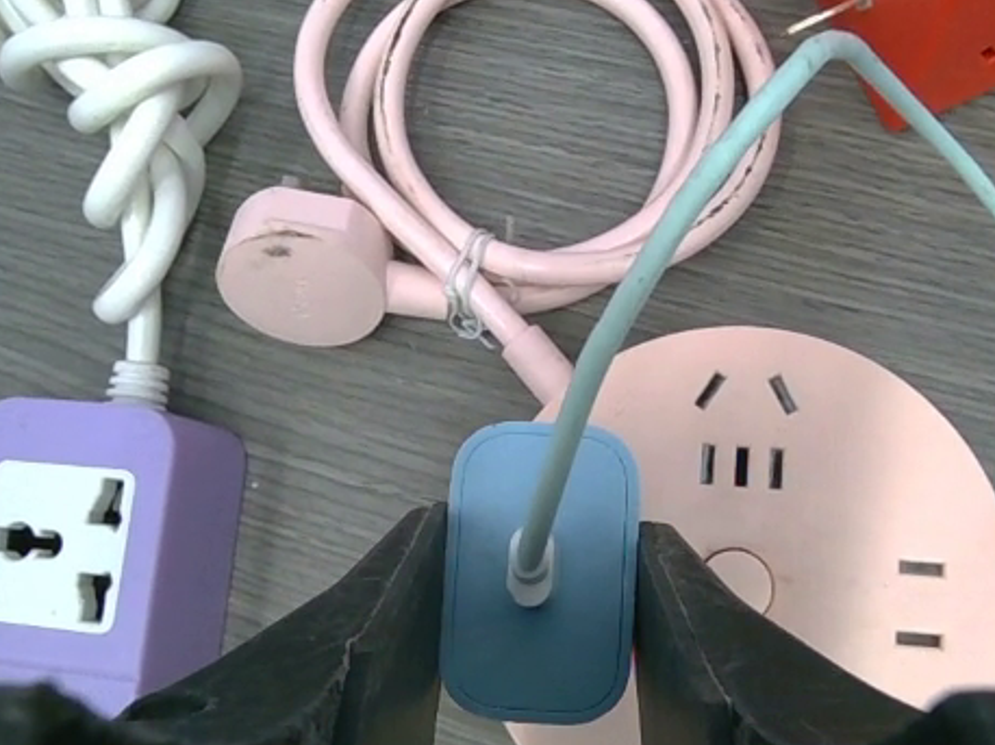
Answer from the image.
To set a cup at the far left of the pair in the image, next to which object should it go, the round pink socket disc located at <813, 472> or the blue plug located at <531, 661>?
Options: the round pink socket disc | the blue plug
the blue plug
In a NumPy image array indexed as img[row, col] with row 0 at the top, is the row index of the blue plug located at <531, 661> larger than that of the round pink socket disc located at <813, 472>?
Options: no | yes
yes
From the camera's view, which side of the blue plug located at <531, 661> should you push, right or left, to slide it toward the round pink socket disc located at <813, 472>?
Options: right | left
left
Suppose the photo is turned upside down. Does the blue plug located at <531, 661> end up nearer the bottom than the round pink socket disc located at <813, 472>?
Options: no | yes
no
